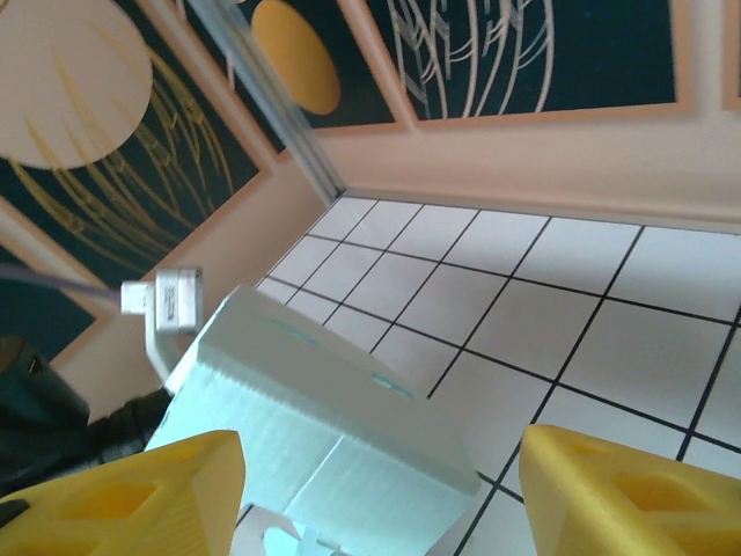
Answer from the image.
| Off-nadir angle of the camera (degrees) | 54 |
